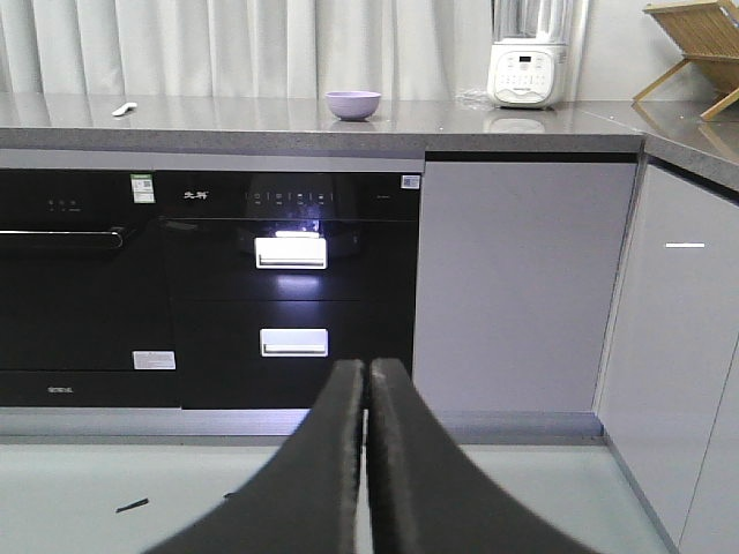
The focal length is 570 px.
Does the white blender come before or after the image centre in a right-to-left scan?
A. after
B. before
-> B
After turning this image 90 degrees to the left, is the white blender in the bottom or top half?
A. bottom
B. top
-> B
